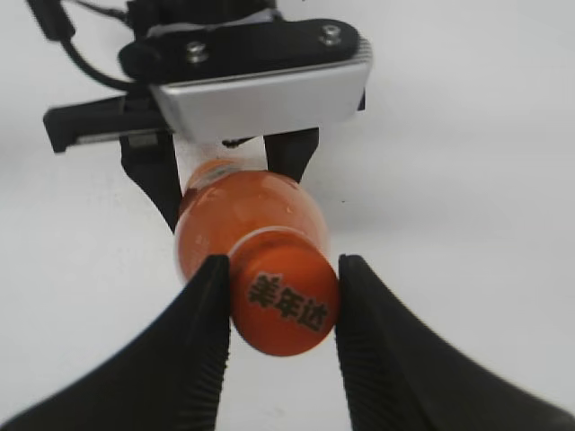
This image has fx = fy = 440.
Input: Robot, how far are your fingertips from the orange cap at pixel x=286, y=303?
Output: 0.5 in
